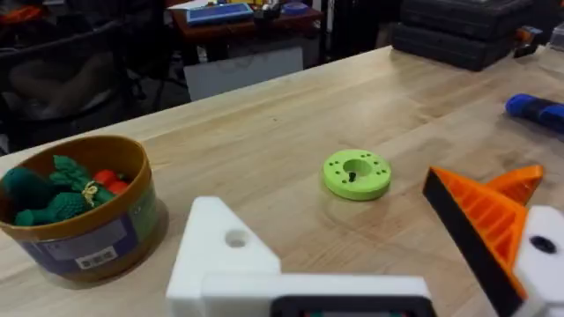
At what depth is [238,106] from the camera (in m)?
0.620

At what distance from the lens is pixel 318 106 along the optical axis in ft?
1.995

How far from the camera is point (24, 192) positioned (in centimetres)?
29.9

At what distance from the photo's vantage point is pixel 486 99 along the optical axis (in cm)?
60.5

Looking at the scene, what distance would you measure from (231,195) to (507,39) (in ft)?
2.364

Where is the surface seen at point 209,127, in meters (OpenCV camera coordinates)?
(-0.124, -0.061, 0.565)

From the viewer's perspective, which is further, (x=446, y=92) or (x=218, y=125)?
(x=446, y=92)

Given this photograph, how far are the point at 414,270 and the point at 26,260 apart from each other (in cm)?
41.7

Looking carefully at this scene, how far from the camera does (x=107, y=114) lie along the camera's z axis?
52.80 inches

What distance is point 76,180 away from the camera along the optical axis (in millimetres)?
334

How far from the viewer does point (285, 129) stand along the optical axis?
0.550 m

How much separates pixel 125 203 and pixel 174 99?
221.7 centimetres

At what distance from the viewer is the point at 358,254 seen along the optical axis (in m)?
0.344

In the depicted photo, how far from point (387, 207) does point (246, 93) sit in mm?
389

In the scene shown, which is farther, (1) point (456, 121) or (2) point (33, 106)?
(2) point (33, 106)

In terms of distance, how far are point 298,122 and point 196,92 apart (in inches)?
45.88

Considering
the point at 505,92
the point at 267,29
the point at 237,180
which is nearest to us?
the point at 237,180

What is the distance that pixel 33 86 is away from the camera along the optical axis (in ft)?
3.680

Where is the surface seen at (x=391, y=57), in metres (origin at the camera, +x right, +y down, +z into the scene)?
(0.276, -0.256, 0.789)

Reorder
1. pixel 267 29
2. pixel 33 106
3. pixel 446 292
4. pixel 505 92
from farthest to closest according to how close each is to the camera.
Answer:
pixel 267 29, pixel 33 106, pixel 505 92, pixel 446 292

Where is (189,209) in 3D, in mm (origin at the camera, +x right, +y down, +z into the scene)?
(-114, 60, 407)

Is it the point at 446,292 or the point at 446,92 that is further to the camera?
the point at 446,92

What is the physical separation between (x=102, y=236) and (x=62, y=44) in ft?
3.508
